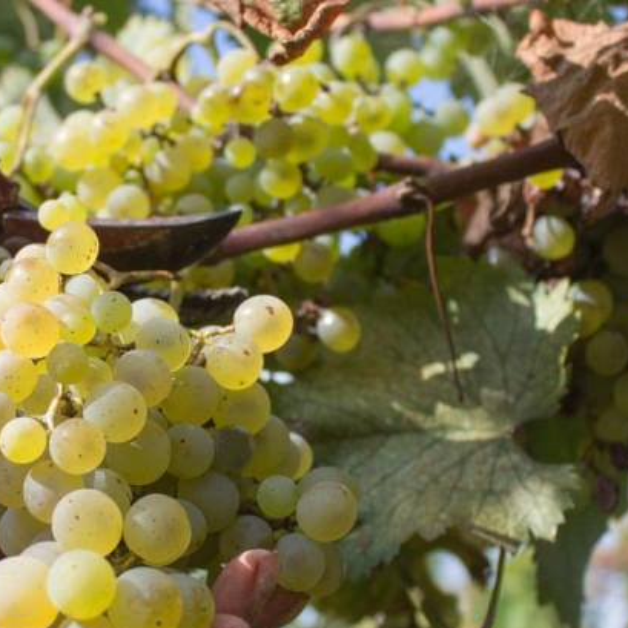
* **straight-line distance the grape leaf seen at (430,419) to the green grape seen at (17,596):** 9.0 in
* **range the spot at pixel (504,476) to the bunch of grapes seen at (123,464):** 6.8 in
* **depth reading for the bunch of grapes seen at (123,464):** 20.3 in
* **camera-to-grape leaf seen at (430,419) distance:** 25.9 in
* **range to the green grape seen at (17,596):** 18.6 in
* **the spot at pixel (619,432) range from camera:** 26.6 in
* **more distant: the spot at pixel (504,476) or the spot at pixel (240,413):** The spot at pixel (504,476)
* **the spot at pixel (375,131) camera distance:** 27.5 in
